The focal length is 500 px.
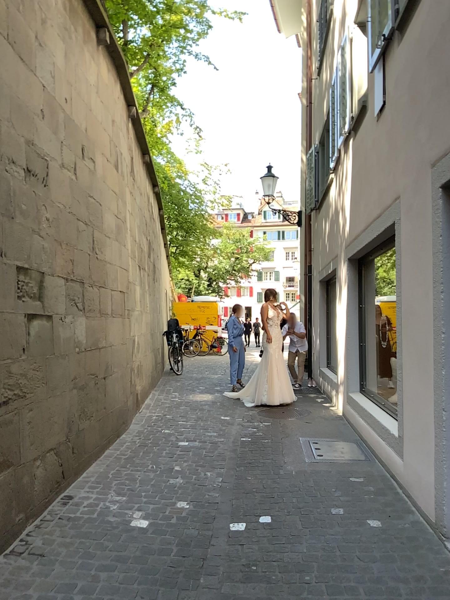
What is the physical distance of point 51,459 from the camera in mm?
3551

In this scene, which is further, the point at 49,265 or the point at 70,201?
the point at 70,201

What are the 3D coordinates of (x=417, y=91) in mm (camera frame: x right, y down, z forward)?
(1265, -1368, 3305)

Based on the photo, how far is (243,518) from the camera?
3.31 meters

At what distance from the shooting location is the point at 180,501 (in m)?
3.60

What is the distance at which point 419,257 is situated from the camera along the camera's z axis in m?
3.14

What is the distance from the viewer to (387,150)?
13.5 feet

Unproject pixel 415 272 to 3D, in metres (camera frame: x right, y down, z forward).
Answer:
(1.23, -0.17, 3.27)

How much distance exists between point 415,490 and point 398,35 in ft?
10.6

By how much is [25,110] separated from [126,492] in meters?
2.82

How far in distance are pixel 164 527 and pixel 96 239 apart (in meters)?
2.82

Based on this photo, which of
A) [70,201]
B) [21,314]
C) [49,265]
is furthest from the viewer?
[70,201]

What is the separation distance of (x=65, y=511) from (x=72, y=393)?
3.19ft

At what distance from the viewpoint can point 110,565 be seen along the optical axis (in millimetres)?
2705

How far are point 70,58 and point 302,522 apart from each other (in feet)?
13.9

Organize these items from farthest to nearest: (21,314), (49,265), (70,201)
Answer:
1. (70,201)
2. (49,265)
3. (21,314)

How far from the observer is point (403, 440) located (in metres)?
3.58

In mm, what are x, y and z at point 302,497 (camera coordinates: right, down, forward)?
(554, 1440, 3623)

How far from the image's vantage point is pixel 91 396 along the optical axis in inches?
179

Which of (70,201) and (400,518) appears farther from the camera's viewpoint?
(70,201)

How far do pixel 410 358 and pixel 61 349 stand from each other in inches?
101

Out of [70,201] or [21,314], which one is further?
[70,201]

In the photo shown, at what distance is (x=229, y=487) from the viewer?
388cm
